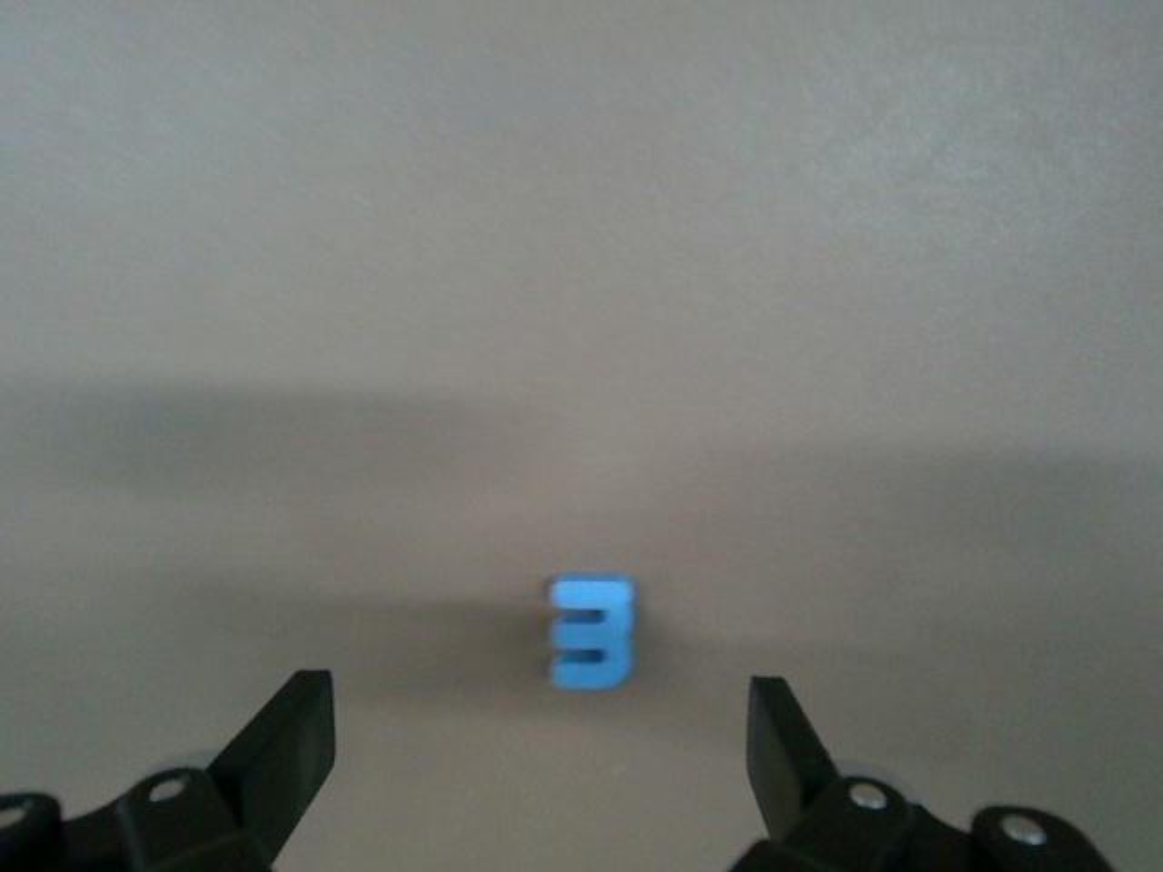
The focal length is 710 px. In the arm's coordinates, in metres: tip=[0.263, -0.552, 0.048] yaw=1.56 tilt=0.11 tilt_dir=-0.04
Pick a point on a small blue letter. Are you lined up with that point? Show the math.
Small blue letter: pixel (591, 634)
Where the gripper would land: (553, 615)
Offset right in the picture ≈ 0.011 m
Offset up in the picture ≈ -0.006 m
Picture right, in the arm's axes = (cos(yaw), sin(yaw)) = (cos(1.56), sin(1.56)) = (0.011, 1.000)
Picture up, in the arm's axes = (-sin(yaw), cos(yaw)) = (-1.000, 0.011)
Move = offset right × picture right + offset up × picture up = 0.011 × (0.011, 1.000) + (-0.006) × (-1.000, 0.011) = (0.006, 0.011) m
Target = tip + move = (0.263, -0.552) + (0.006, 0.011) = (0.269, -0.541) m
Distance to move = √(0.006² + 0.011²) = 0.013 m
Lined up (within 0.02 m)? 0.013 < 0.02, so yes
